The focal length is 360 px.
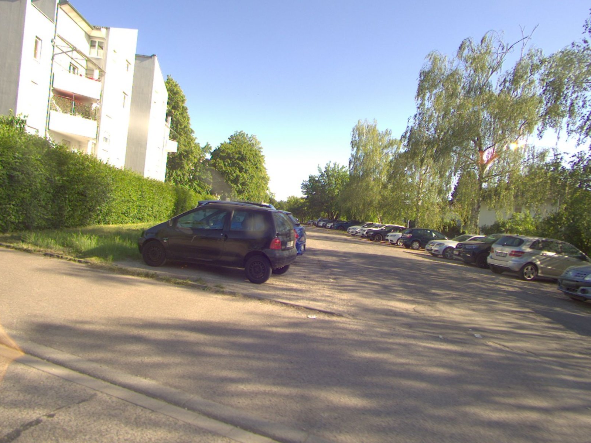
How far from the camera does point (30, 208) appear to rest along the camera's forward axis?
1010cm

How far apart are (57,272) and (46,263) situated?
0.91 meters

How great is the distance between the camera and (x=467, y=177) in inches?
979

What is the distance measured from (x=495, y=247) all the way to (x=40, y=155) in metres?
16.0

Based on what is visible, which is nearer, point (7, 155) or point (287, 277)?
point (287, 277)

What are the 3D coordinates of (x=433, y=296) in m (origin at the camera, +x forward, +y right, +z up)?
(7.61, 2.91, -1.52)

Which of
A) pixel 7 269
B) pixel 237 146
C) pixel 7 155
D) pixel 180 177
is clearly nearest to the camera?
pixel 7 269

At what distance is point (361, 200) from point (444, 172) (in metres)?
17.7

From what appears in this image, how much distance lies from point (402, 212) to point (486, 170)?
10717 millimetres

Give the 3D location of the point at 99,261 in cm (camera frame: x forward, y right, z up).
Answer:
(744, -399, -78)

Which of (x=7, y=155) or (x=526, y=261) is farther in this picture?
(x=526, y=261)

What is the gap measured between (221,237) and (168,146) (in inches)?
1653

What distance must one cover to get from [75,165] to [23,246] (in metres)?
5.02

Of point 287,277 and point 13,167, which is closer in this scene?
point 287,277

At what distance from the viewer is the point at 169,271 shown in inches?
292

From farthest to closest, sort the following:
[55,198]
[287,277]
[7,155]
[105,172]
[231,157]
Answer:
[231,157] → [105,172] → [55,198] → [7,155] → [287,277]

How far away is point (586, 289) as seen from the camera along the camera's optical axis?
8.24 meters

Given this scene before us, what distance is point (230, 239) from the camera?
722cm

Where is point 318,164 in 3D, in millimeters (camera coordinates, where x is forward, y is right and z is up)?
(73156, 4713, 10898)

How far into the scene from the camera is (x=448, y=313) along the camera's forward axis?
6.28 meters

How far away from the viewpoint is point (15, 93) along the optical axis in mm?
22158

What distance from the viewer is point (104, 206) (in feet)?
47.3

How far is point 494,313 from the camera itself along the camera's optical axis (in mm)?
6579
